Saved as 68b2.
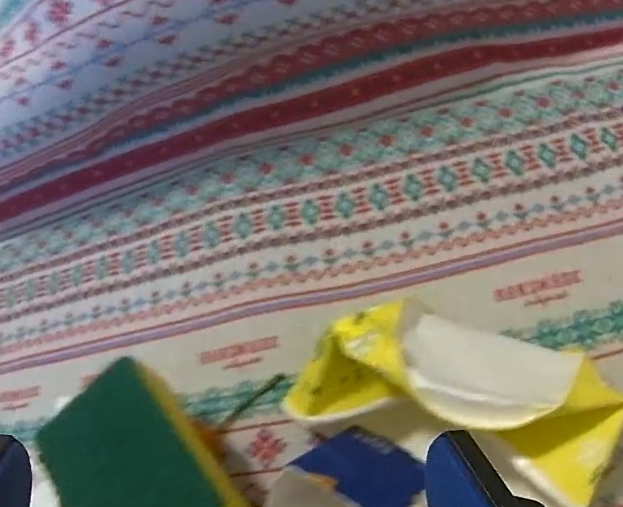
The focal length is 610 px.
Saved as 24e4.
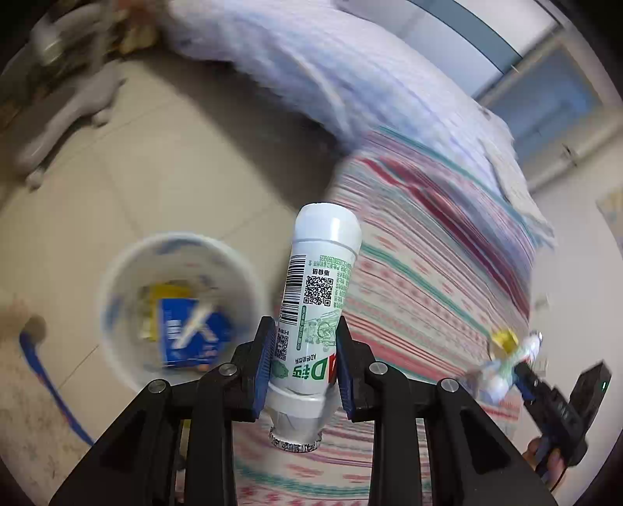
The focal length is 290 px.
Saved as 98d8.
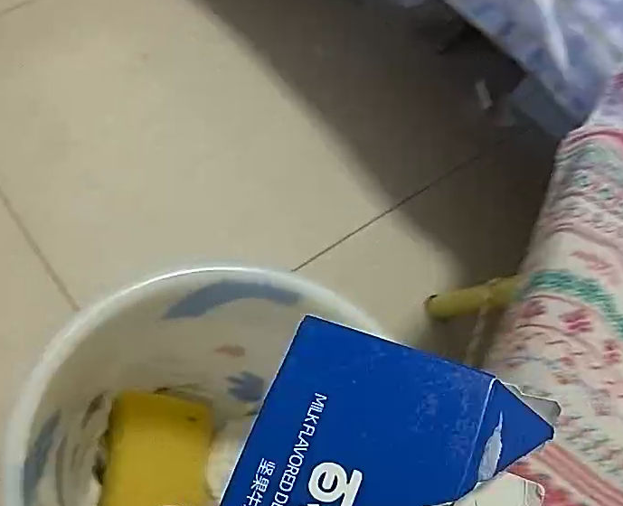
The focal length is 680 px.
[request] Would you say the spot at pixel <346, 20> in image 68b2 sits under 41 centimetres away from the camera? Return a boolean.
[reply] true
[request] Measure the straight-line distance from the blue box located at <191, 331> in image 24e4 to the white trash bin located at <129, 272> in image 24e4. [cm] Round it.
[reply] 12 centimetres
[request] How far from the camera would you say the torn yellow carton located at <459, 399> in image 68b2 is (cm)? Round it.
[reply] 19 centimetres
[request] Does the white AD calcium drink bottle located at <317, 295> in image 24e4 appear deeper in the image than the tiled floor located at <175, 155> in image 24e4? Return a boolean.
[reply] false
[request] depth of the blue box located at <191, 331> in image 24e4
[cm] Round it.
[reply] 30 centimetres
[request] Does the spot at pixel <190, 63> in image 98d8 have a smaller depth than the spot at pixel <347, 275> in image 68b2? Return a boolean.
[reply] false
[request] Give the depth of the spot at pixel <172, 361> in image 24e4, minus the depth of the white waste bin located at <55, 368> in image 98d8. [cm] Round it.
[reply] 8 centimetres
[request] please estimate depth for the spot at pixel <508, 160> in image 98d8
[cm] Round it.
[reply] 82 centimetres
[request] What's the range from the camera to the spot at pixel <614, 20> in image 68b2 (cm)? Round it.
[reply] 30 centimetres
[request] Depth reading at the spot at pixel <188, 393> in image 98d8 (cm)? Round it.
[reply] 33 centimetres
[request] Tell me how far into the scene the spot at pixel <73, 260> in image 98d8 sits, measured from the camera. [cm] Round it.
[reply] 55 centimetres
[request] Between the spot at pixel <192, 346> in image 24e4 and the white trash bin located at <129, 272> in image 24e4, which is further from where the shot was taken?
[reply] the spot at pixel <192, 346> in image 24e4
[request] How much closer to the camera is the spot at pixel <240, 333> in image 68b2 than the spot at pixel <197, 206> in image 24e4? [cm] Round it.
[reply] 29 centimetres
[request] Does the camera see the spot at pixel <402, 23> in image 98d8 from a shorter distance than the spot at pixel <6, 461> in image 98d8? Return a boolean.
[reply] false
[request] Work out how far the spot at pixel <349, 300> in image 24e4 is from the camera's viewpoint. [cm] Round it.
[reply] 28 centimetres
